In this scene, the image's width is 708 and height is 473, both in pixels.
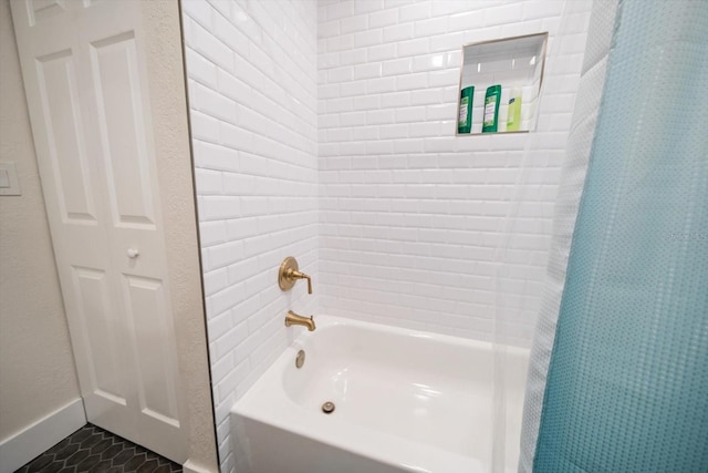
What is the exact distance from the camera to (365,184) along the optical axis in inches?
52.7

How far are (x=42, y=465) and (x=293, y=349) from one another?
3.48 feet

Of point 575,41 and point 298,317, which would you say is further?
point 298,317

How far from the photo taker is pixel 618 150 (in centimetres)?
34

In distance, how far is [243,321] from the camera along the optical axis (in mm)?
887

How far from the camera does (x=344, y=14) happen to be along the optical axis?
4.05ft

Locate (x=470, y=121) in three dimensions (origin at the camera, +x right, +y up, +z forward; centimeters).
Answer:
(56, 56, 118)

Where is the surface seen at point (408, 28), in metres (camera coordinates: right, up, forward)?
(0.26, 0.99, 1.16)

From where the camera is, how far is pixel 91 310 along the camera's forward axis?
1.03 meters

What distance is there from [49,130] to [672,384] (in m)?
1.78

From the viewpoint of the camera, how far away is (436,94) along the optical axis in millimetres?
1169

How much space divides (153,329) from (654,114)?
4.60 ft

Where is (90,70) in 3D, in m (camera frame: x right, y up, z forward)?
(-0.88, 0.55, 0.81)

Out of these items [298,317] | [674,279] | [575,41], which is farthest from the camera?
[298,317]

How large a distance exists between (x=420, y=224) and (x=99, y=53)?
1394 millimetres

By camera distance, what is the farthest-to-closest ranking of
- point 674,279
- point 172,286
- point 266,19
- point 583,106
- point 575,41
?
point 266,19, point 172,286, point 575,41, point 583,106, point 674,279

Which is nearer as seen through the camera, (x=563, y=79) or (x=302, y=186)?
(x=563, y=79)

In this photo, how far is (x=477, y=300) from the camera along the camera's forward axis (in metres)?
1.25

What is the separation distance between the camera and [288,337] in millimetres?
1189

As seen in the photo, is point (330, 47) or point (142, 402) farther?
point (330, 47)

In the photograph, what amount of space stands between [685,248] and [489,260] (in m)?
0.94

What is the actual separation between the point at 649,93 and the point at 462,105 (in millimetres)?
973

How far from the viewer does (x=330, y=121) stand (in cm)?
134
